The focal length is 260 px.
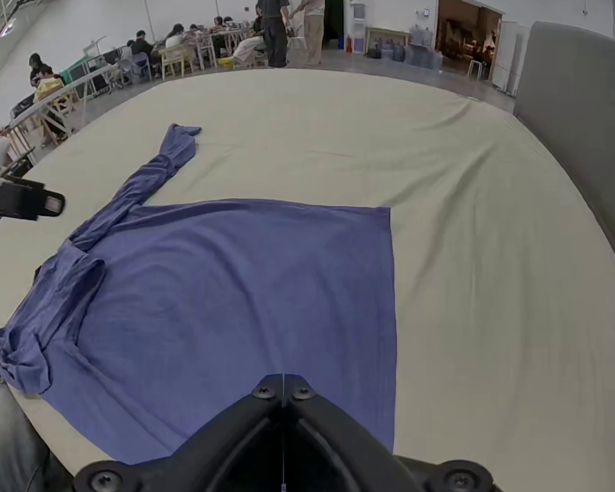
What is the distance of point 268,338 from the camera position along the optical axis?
0.744ft

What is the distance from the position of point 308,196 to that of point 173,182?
0.252 meters

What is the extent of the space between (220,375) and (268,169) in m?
0.334

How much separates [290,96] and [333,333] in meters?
0.754

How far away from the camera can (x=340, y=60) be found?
4353 mm

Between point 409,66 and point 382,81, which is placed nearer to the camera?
point 382,81

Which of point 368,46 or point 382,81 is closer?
point 382,81

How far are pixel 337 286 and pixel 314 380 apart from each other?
0.100 metres

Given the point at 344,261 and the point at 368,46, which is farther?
the point at 368,46

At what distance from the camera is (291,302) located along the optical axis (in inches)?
9.93

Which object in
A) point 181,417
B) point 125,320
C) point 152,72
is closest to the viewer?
point 181,417

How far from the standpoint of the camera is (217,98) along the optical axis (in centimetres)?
77.9

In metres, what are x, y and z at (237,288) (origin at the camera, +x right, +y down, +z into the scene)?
(-0.075, 0.045, 0.263)

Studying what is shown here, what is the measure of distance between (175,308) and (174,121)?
654mm

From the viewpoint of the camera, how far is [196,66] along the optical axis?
4.281 m

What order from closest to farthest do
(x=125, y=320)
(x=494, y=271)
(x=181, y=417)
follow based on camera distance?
(x=181, y=417) < (x=125, y=320) < (x=494, y=271)

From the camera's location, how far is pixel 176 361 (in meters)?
0.207

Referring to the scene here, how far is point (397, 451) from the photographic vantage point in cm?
16.0

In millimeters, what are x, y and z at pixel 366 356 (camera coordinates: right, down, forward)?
(55, 99, 216)

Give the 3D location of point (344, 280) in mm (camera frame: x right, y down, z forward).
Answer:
(40, 36, 270)

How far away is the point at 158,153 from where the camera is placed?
0.506 metres

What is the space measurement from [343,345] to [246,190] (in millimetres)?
273

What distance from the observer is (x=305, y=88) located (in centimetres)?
80.4
